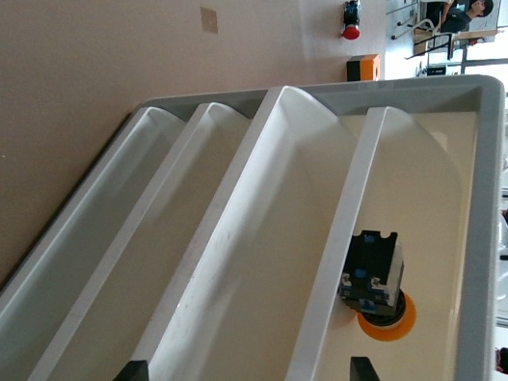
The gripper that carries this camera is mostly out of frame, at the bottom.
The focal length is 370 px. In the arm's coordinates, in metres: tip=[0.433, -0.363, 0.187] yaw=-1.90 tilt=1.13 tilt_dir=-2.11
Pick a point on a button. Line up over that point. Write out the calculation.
Button: pixel (379, 286)
Spot straight below the gripper: (251, 369)
Gap right in the picture ≈ 0.059 m
Gap up in the picture ≈ 0.022 m
Picture right, in the arm's axes = (cos(yaw), sin(yaw)) = (cos(-1.90), sin(-1.90)) = (-0.323, -0.946)
Picture up, in the arm's axes = (-sin(yaw), cos(yaw)) = (0.946, -0.323)
Move = gap right × picture right + gap up × picture up = 0.059 × (-0.323, -0.946) + 0.022 × (0.946, -0.323) = (0.002, -0.063) m
Goal = tip + move = (0.433, -0.363) + (0.002, -0.063) = (0.435, -0.426) m
Distance to move = √(0.002² + (-0.063)²) = 0.063 m
Already lined up (within 0.02 m)? 0.063 ≥ 0.02, so no
